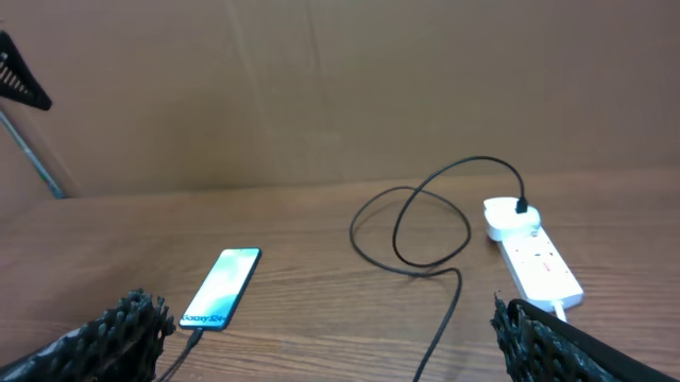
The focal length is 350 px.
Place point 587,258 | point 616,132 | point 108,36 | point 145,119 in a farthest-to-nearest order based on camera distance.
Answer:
point 145,119
point 108,36
point 616,132
point 587,258

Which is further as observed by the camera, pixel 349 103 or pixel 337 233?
pixel 349 103

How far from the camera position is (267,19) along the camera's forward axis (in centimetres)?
60.2

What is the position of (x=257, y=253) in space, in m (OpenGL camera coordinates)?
(-0.135, -0.108, -0.589)

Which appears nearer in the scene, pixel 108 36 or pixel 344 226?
pixel 344 226

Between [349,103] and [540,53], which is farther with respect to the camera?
[349,103]

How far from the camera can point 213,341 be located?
0.46m

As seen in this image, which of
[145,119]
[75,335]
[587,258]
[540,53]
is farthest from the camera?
[145,119]

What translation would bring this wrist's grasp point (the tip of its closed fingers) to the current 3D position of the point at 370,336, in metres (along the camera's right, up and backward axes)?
(0.042, -0.148, -0.332)

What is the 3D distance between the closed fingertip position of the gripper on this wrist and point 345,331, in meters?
0.37

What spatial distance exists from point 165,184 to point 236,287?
18.76 inches

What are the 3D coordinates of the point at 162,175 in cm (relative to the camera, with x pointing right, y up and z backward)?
(-43.9, 3.5, -86.2)

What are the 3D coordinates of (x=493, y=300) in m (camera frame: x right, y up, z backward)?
(0.200, -0.142, -0.438)

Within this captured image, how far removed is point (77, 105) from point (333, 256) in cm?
71.9

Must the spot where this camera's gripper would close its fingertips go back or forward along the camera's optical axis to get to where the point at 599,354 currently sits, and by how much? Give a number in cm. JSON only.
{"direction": "back", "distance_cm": 3.1}

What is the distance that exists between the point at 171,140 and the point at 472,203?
665 millimetres

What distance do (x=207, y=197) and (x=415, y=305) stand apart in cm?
55.8

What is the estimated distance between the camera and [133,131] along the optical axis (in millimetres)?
805

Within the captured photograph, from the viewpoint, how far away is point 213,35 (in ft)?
2.09

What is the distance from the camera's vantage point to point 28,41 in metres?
0.73

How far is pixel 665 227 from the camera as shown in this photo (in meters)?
0.49

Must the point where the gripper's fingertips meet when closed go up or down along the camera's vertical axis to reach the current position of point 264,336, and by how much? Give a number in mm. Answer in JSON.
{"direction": "down", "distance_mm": 160}

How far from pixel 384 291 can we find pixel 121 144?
0.73 m

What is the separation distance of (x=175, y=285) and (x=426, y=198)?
1.527ft

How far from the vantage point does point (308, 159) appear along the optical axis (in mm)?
747

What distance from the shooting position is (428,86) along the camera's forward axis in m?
0.61

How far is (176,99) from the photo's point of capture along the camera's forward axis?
2.399ft
